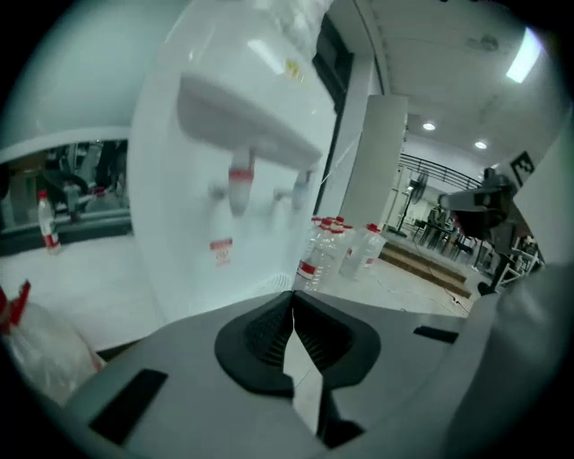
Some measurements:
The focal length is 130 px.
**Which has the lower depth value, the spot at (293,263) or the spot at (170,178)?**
Of the two, the spot at (293,263) and the spot at (170,178), the one nearest the camera is the spot at (170,178).

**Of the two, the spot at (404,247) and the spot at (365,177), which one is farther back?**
Of the spot at (404,247) and the spot at (365,177), the one farther from the camera is the spot at (404,247).

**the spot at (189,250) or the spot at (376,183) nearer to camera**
Of the spot at (376,183) and the spot at (189,250), the one nearer the lens is the spot at (189,250).

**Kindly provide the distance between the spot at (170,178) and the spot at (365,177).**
In the real scene, the spot at (170,178) and the spot at (365,177) are separated by 1.427m, point to point.

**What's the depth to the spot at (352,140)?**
The spot at (352,140) sits 1.164m from the camera.

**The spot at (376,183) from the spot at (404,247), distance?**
The Euclidean distance from the spot at (376,183) to the spot at (404,247) measures 1.323m.

